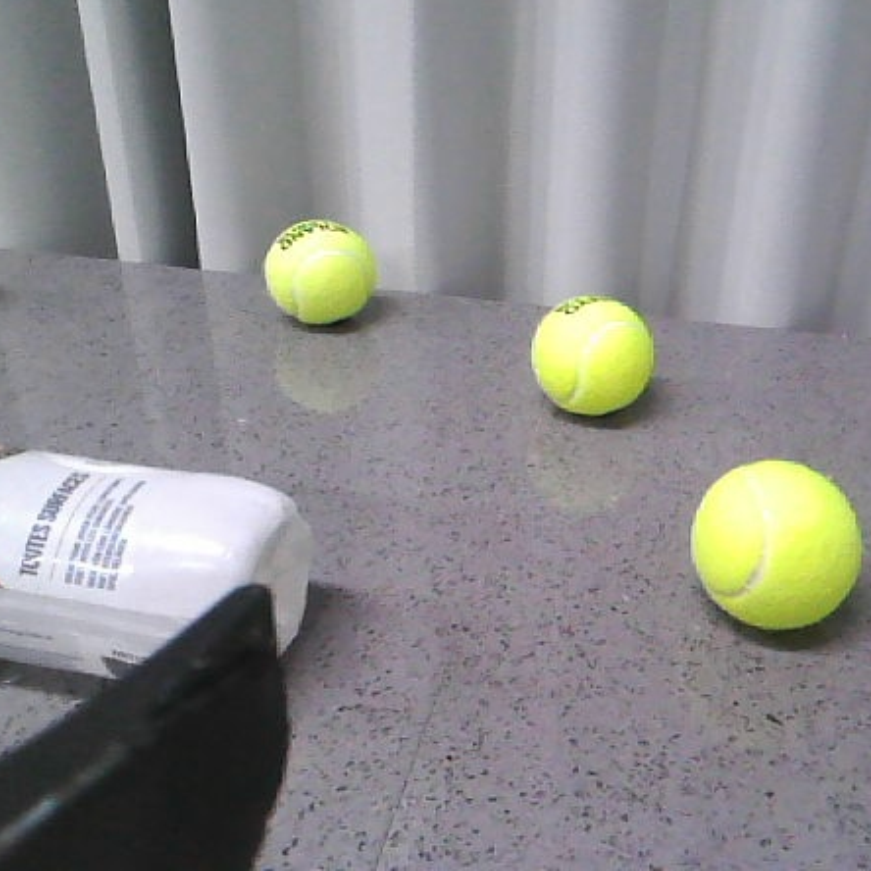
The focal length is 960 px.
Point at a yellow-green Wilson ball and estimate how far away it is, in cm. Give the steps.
Position in the image: (777, 538)
Opposite edges: (691, 545), (862, 545)
Apparent size = 862 - 691 = 171 px
True size ≈ 6.6 cm
Distance = focal length × true size / apparent size = 960 × 6.6 / 171 = 37.1 cm
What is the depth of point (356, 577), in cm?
41.0
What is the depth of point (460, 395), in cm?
56.2
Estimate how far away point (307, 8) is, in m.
0.649
